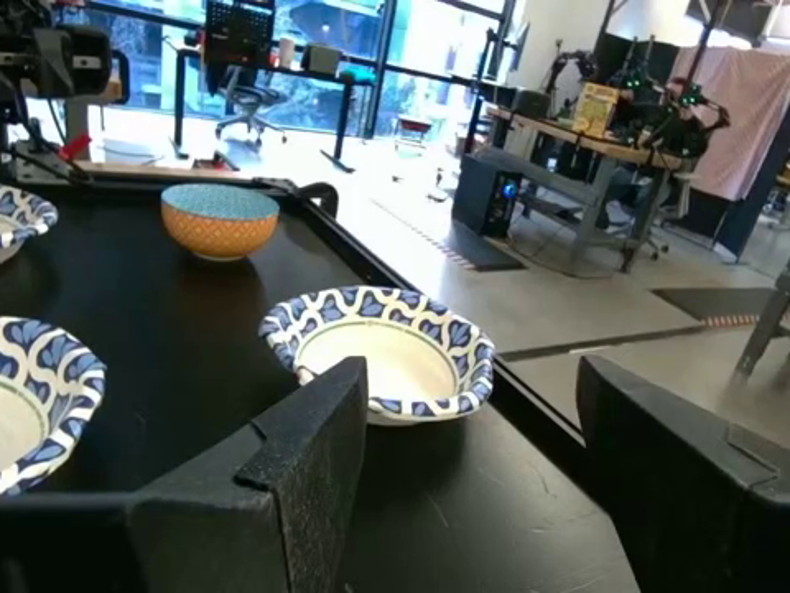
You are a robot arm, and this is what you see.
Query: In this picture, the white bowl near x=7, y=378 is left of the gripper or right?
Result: Confirmed: left.
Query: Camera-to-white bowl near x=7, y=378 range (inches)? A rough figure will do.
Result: Approximately 12 inches.
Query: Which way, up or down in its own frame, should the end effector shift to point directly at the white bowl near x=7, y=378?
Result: It's down.
